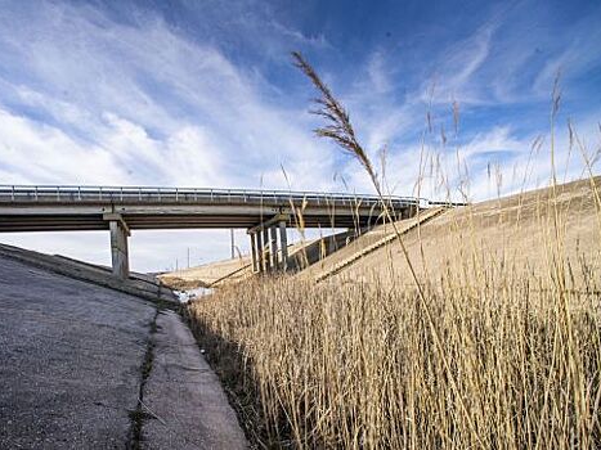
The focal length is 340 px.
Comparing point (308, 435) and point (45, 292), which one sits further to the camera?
point (45, 292)

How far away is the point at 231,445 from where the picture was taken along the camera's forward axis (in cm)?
196

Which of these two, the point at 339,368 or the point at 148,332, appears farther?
the point at 148,332

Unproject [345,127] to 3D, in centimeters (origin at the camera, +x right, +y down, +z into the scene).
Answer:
(18, -41, 145)

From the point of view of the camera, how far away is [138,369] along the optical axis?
8.82 ft

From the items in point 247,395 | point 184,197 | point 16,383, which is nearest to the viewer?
point 16,383

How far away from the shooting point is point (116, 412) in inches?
73.2

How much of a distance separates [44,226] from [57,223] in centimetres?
212

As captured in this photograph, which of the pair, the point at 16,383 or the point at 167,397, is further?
the point at 167,397

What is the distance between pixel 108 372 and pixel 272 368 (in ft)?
4.04

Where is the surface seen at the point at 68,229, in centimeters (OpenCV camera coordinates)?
(-1661, 34, 2259)

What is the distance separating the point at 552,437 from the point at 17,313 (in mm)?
4237

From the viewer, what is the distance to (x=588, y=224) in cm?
855

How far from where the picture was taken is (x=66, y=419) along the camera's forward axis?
5.28ft

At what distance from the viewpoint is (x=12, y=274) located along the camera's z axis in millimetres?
5560

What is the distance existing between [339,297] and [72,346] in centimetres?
297

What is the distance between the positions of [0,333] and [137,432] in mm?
1646

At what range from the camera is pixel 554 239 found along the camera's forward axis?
6.24 ft

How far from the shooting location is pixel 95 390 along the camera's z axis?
2.04 m

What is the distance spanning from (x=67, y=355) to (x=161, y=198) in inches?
757

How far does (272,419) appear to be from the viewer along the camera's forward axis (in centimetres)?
241

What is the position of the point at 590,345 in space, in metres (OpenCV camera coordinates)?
(1.72, 0.73, 2.23)

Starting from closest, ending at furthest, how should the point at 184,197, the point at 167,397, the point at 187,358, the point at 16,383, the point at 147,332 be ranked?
the point at 16,383, the point at 167,397, the point at 187,358, the point at 147,332, the point at 184,197
